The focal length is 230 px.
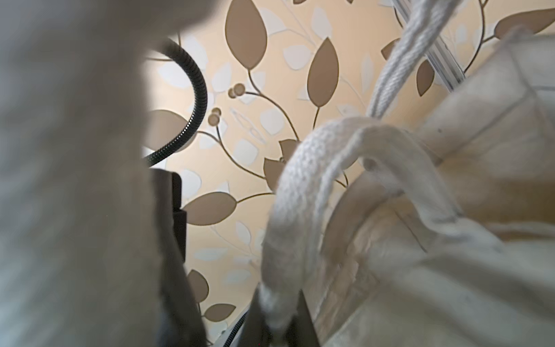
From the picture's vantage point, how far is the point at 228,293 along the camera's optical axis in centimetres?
67.8

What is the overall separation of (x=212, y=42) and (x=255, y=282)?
0.604 m

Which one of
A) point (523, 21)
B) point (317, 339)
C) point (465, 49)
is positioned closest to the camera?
point (317, 339)

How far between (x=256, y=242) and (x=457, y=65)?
69.7 centimetres

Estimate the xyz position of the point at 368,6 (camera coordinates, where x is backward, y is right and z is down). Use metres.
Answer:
(-0.541, 0.221, -0.382)

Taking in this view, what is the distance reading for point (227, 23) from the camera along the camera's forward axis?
0.495 metres

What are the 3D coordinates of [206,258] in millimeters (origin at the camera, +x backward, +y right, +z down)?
(-636, -192, 216)

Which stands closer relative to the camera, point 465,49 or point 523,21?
point 523,21

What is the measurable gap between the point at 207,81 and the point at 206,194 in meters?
0.258

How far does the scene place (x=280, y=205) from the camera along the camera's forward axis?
2.46 inches

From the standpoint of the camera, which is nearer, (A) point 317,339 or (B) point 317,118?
(A) point 317,339

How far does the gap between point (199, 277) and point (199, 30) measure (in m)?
0.586

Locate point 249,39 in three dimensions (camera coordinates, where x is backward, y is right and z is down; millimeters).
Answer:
(-512, -64, -288)

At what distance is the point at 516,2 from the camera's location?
1.318ft

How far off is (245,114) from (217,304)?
0.512 m

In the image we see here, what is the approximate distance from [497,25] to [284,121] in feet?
1.563

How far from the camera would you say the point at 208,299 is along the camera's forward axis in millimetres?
671

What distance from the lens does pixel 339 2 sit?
20.75 inches

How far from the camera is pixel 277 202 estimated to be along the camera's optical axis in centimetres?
6.4

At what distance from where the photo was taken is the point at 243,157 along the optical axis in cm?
58.0

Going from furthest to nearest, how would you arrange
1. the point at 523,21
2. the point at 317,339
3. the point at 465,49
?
1. the point at 465,49
2. the point at 523,21
3. the point at 317,339

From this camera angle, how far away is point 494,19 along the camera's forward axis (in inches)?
17.65

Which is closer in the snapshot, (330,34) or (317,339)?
(317,339)
